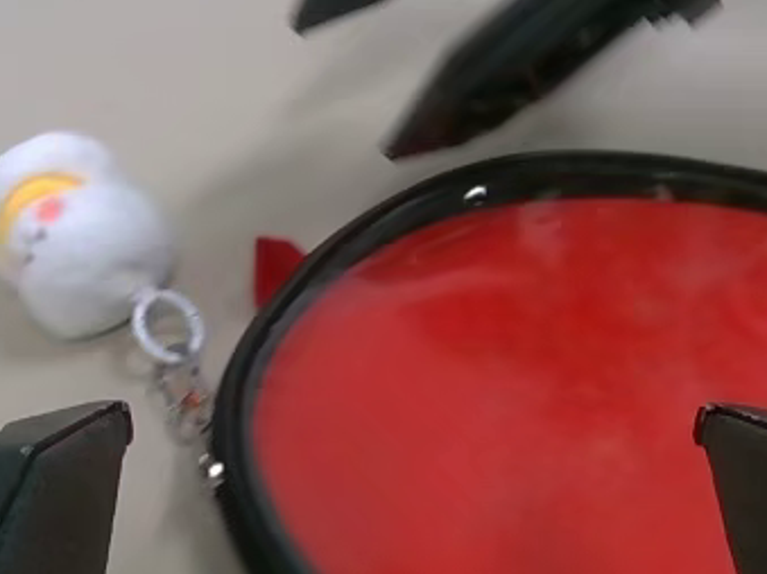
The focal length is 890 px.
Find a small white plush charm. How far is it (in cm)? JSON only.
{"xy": [80, 238], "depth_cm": 24.3}
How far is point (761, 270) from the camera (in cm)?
22.4
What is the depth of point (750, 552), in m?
0.092
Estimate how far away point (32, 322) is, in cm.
27.3
